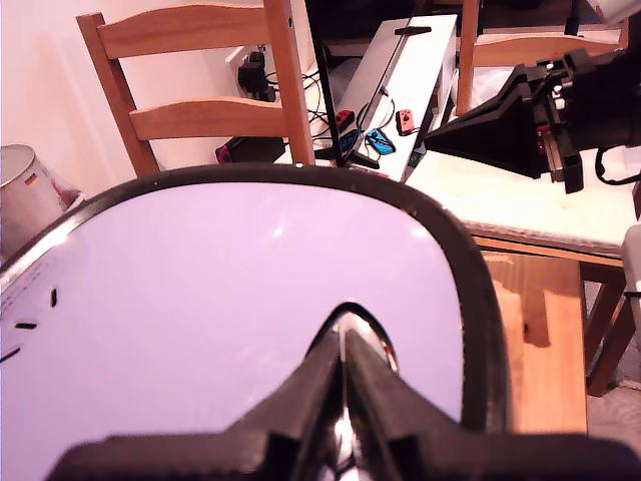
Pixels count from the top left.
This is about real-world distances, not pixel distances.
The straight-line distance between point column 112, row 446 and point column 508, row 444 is 2 inches.
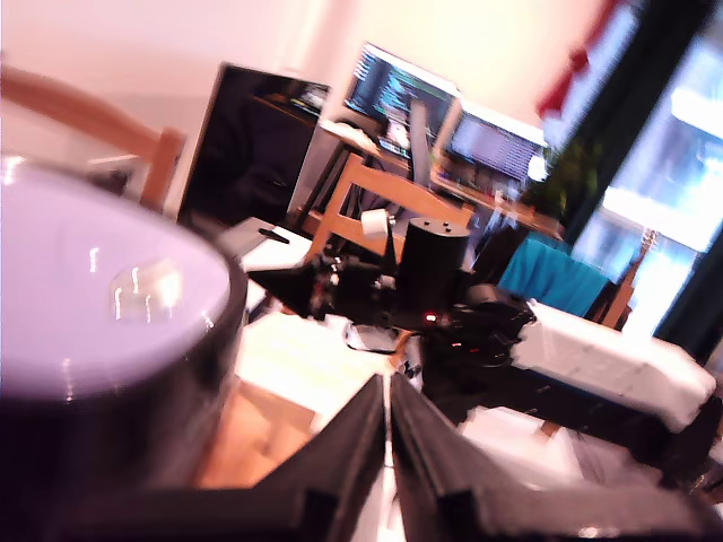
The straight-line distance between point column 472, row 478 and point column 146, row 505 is 2 inches.
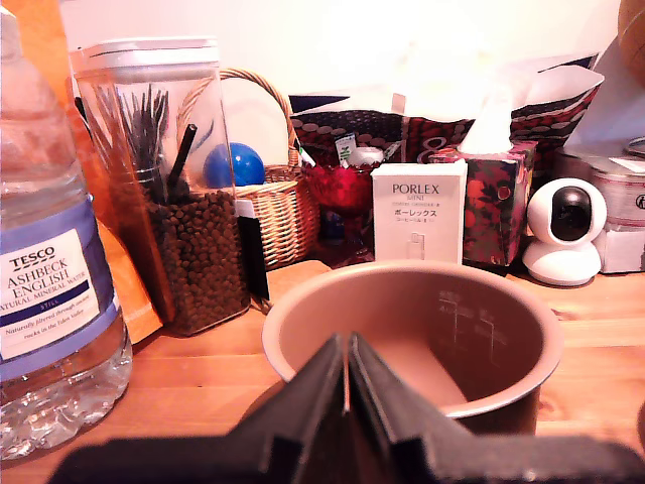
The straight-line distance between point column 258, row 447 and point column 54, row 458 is 11 inches.
